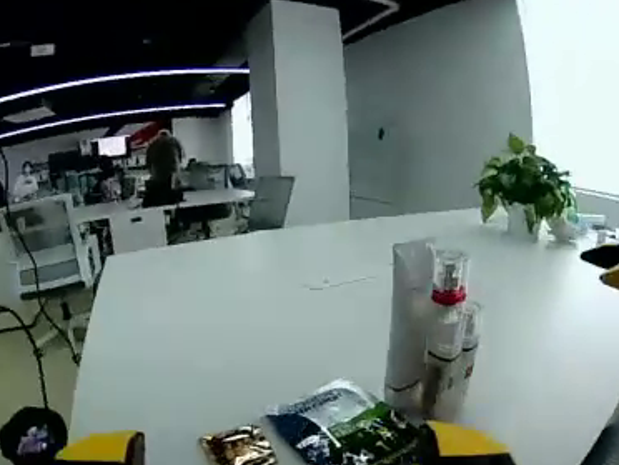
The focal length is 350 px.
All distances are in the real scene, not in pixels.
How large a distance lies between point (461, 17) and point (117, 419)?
3.618 metres

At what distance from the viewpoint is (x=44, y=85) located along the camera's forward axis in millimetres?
3415

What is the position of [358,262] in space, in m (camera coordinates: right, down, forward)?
(0.124, 0.074, 0.882)

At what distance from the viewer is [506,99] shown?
2.423m

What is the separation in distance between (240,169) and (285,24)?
6.347 ft

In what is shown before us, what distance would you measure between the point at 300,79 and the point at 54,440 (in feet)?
10.490

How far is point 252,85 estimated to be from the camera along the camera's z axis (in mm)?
3449

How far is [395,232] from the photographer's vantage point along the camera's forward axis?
122.8cm

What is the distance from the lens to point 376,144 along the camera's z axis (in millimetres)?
3897

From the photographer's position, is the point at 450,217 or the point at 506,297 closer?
the point at 506,297

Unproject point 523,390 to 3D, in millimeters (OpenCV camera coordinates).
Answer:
(269, 184, 342)

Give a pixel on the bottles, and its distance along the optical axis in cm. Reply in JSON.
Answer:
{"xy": [430, 354], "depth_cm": 31.0}

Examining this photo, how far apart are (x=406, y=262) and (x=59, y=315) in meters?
2.613

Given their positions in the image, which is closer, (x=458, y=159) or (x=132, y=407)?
(x=132, y=407)

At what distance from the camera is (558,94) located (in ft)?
6.546

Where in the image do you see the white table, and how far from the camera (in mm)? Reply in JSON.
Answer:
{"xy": [242, 304], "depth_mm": 638}

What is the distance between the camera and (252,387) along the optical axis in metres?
0.386

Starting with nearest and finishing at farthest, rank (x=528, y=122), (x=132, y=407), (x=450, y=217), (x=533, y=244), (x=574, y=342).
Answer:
(x=132, y=407) → (x=574, y=342) → (x=533, y=244) → (x=450, y=217) → (x=528, y=122)

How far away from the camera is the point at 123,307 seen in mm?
620
